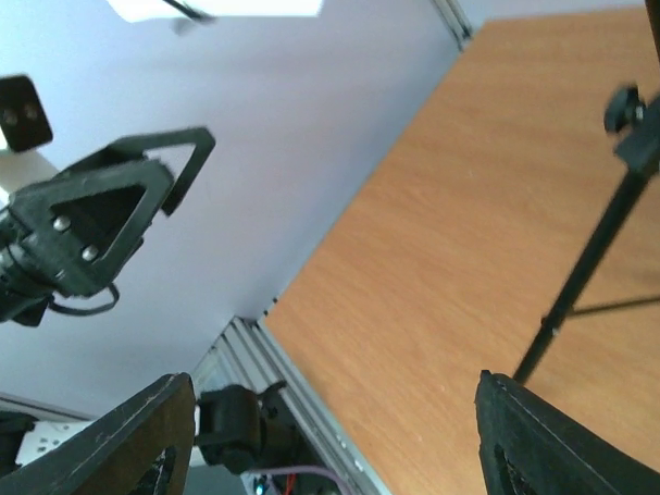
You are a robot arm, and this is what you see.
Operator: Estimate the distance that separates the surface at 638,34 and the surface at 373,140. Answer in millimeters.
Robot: 436 millimeters.
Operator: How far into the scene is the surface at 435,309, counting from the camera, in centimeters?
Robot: 55.2 centimeters.
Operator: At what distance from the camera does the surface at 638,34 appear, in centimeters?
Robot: 55.0 centimeters.
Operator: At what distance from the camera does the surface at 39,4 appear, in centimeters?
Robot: 51.5 centimeters.
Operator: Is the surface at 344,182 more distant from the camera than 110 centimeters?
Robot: No.
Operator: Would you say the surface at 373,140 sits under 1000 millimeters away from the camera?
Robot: Yes.
